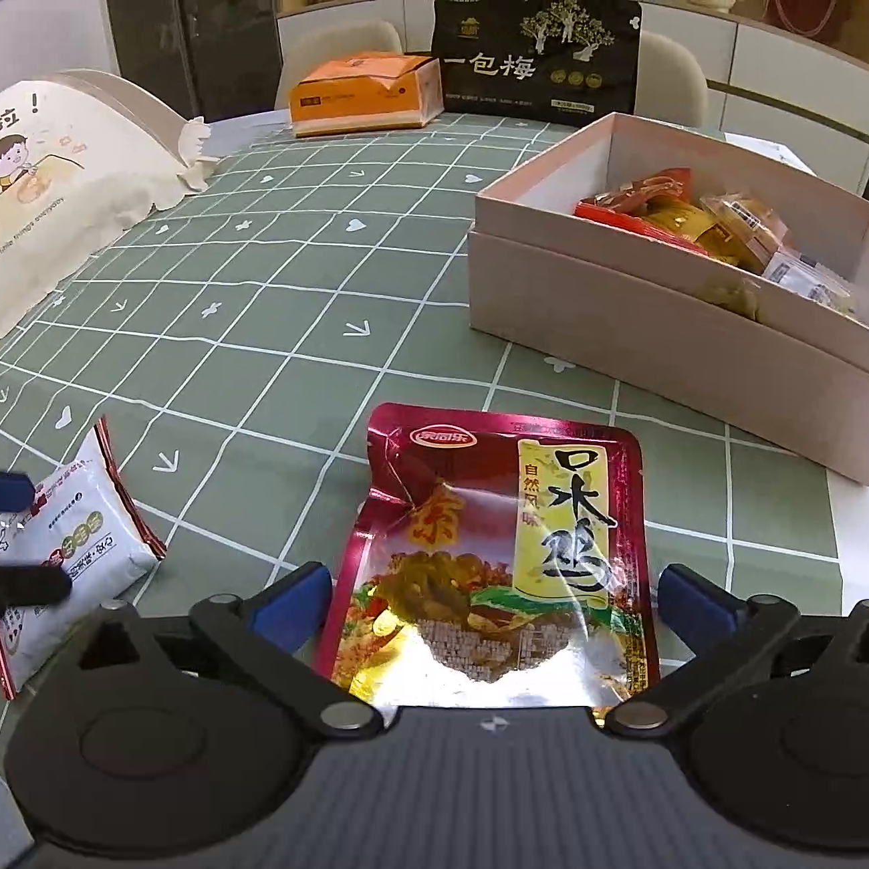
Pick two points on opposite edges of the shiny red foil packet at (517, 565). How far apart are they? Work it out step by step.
True size ≈ 8.4 cm
Edge pixels: (344, 550), (648, 578)
Size in the image = sqrt((648 - 344)^2 + (578 - 550)^2) = 305 px
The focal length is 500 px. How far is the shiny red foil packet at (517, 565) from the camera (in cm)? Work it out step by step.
Depth = focal length * true size / size in the image = 500 * 8.4 / 305 = 13.8 cm
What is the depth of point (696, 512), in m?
0.168
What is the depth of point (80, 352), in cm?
23.5
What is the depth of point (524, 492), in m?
0.136
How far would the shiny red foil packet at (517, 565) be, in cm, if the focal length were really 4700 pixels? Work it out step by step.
Depth = focal length * true size / size in the image = 4700 * 8.4 / 305 = 129.4 cm
